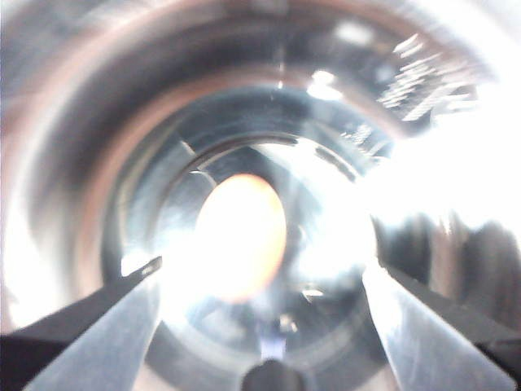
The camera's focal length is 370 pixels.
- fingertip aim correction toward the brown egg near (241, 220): 1.1 cm left; 0.4 cm up
